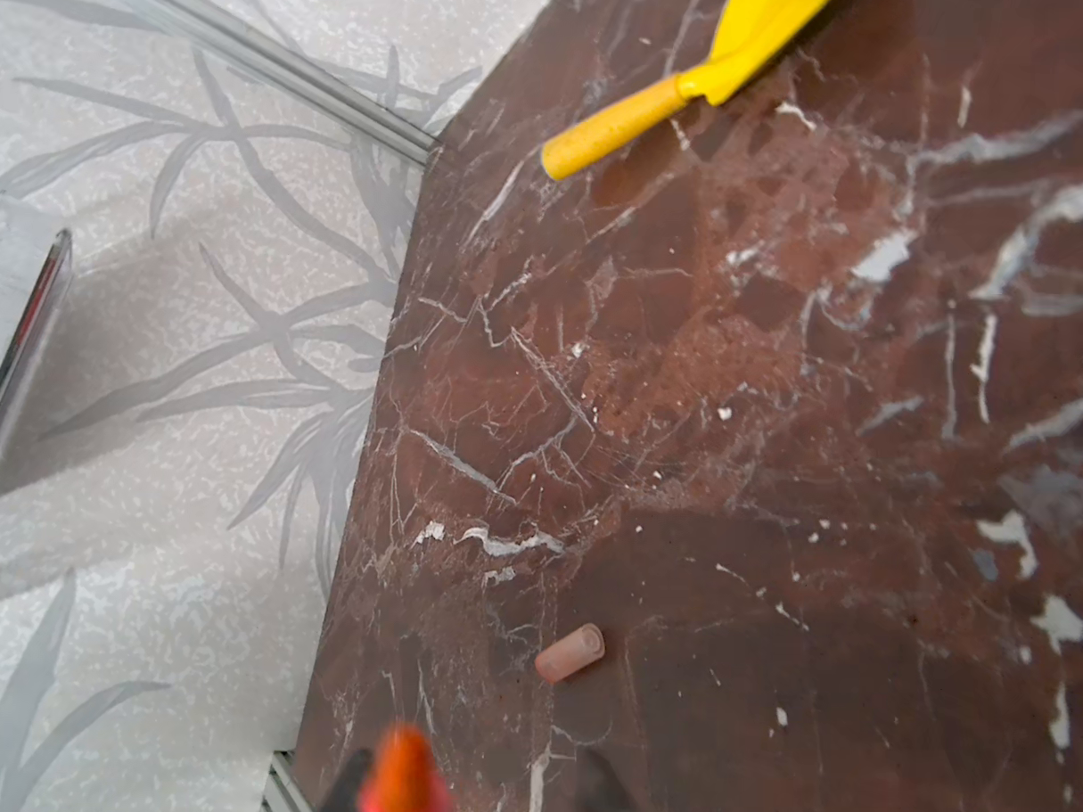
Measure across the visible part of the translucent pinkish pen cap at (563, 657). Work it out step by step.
Real span ≈ 3.8 cm
Edges: (537, 672), (602, 636)
Span in the image = √((602 - 537)² + (672 - 636)²) = 74 px
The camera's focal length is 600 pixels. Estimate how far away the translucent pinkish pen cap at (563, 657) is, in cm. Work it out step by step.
Depth = focal length · real span / span in the image = 600 · 3.8 / 74 = 30.8 cm
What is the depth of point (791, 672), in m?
0.21
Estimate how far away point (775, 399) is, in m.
0.24
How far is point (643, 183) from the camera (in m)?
0.36
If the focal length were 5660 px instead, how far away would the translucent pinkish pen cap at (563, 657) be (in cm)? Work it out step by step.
Depth = focal length · real span / span in the image = 5660 · 3.8 / 74 = 290.6 cm
